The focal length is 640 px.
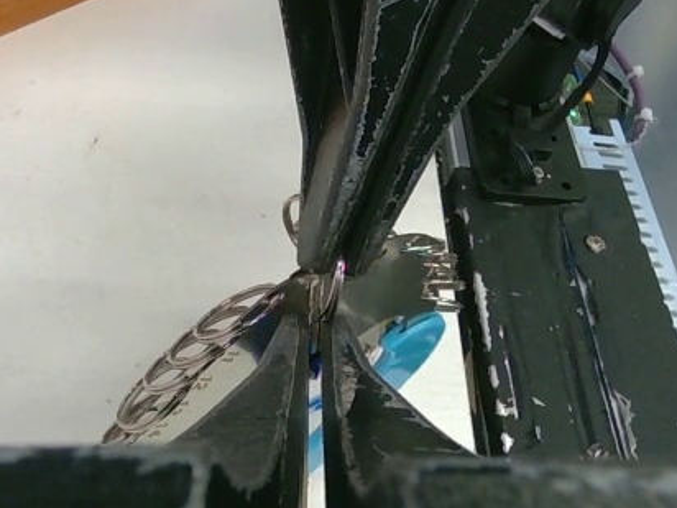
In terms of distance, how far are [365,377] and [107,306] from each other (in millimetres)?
242

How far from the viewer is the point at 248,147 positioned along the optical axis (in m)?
0.39

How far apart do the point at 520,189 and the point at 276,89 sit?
6.56 inches

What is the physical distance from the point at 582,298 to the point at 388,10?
296mm

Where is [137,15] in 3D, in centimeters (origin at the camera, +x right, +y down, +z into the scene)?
(-13.8, -16.3, 43.3)

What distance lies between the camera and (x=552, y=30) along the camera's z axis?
36.1cm

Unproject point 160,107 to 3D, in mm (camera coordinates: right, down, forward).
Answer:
(-110, -90, 391)

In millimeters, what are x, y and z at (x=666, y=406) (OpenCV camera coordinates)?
(168, 78, 330)

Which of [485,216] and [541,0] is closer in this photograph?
[541,0]

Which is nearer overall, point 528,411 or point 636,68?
point 528,411

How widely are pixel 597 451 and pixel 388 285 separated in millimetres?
203

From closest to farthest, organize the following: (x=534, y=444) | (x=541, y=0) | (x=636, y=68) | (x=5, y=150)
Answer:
1. (x=541, y=0)
2. (x=534, y=444)
3. (x=5, y=150)
4. (x=636, y=68)

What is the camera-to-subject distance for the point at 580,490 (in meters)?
0.03

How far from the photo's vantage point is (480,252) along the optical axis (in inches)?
14.53

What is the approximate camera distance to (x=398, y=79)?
0.351 feet

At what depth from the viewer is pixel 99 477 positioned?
3.2cm

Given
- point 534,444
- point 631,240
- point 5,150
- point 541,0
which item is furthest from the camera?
point 631,240

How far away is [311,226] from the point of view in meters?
0.13

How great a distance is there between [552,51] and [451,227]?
0.398 ft

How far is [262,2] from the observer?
46.2 centimetres

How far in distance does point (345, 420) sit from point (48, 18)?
0.42 m

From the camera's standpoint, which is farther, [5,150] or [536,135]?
[536,135]

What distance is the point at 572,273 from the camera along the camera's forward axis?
370mm
